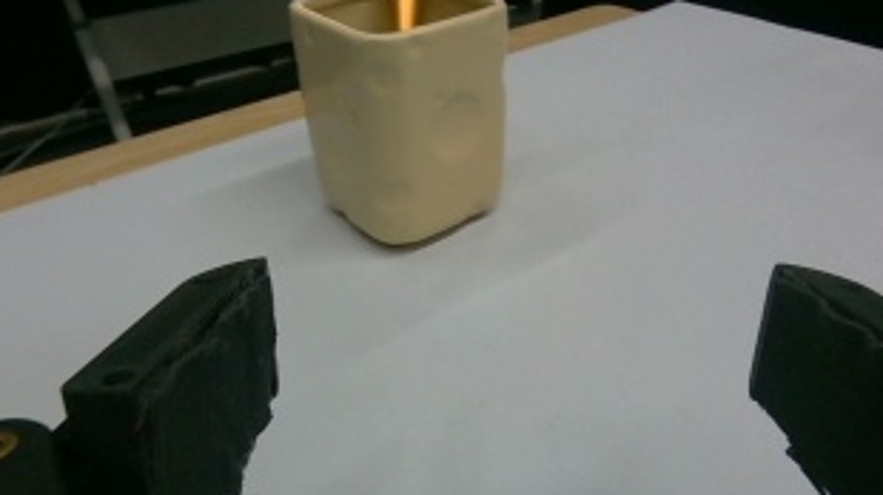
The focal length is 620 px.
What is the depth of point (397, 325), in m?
0.28
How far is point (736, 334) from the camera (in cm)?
27.2
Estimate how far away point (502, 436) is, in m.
0.23
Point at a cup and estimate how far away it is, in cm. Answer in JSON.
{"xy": [403, 89], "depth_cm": 26.3}
